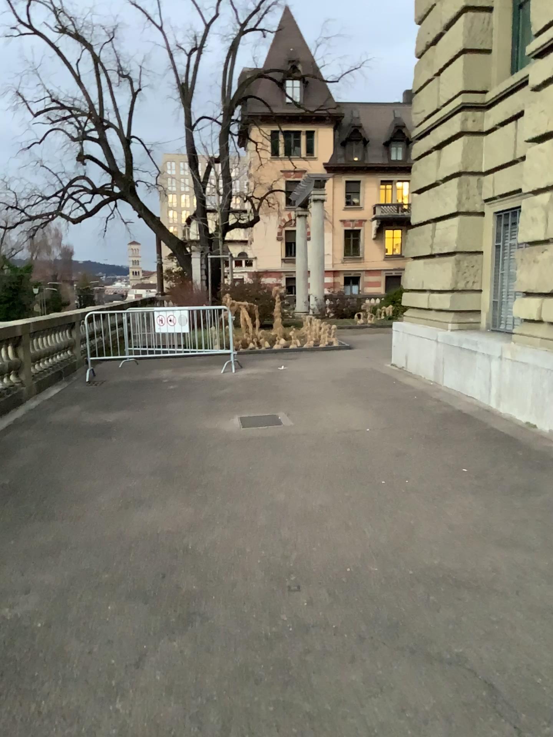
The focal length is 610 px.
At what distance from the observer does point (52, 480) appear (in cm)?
470

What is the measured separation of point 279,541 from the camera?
3473 mm

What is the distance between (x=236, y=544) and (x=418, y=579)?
103 cm

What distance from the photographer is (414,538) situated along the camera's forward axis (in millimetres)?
3436

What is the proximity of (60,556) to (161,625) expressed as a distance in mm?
1003

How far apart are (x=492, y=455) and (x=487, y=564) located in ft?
6.13

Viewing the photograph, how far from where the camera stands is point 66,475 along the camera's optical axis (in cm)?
482

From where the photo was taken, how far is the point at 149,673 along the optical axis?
235 cm

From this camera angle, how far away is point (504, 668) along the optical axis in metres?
2.30

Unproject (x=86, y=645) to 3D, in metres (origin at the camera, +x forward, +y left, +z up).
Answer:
(2.55, 0.79, -1.19)

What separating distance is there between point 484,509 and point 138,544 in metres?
2.11

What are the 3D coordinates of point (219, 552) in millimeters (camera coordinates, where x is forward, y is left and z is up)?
(3352, 310, -1058)

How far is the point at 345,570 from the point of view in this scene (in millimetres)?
3102

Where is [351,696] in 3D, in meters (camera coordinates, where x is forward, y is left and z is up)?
(2.18, -0.27, -1.20)

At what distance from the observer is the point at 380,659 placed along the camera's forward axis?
93.5 inches

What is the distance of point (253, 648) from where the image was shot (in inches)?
97.9
